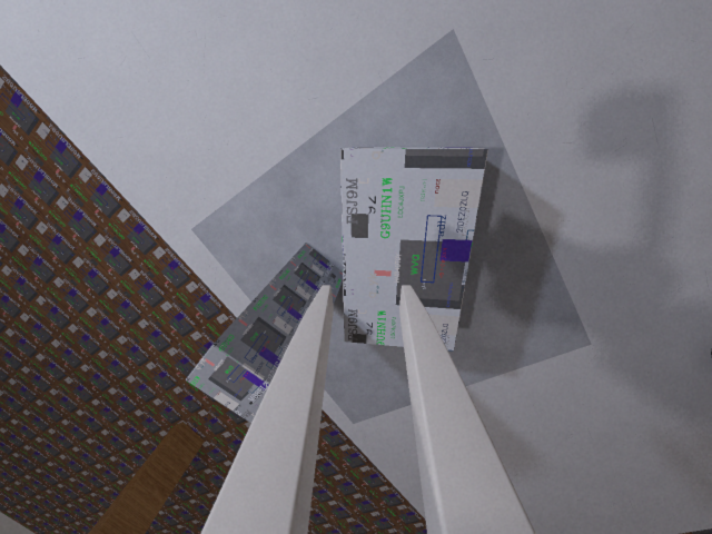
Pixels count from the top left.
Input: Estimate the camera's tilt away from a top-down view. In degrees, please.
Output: 25
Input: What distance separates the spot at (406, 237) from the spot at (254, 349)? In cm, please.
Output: 18
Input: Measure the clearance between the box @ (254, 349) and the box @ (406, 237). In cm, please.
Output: 1
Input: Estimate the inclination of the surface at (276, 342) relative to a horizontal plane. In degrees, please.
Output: 90
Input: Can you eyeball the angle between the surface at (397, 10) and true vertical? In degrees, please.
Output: 90
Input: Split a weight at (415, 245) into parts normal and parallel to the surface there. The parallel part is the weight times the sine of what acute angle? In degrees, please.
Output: 0
